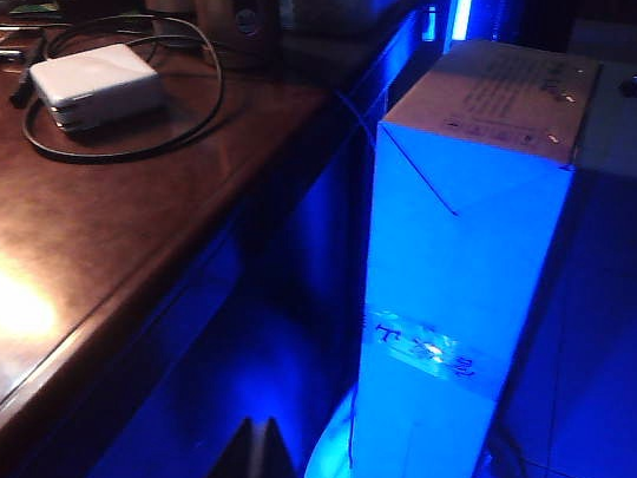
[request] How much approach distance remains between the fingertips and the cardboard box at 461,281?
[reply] 23.0 cm
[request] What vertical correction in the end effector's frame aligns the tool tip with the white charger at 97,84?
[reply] down by 4.0 cm
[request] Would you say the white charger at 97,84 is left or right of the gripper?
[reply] left
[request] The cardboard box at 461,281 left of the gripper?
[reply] no
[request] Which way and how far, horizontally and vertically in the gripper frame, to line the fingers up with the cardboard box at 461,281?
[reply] right by 10.8 cm, down by 14.6 cm
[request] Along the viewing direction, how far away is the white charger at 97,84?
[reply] 39.2 cm
